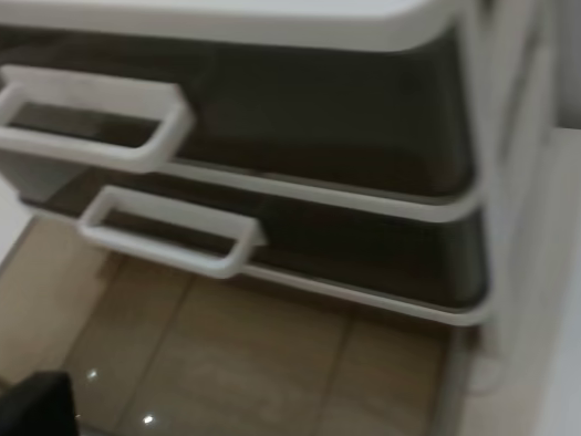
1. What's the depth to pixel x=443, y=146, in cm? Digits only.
26.0
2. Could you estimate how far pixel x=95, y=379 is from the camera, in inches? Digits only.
18.9
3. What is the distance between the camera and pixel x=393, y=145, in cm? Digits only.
27.0
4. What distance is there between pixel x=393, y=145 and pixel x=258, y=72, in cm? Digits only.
6.1
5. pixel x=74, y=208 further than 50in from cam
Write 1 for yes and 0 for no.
0
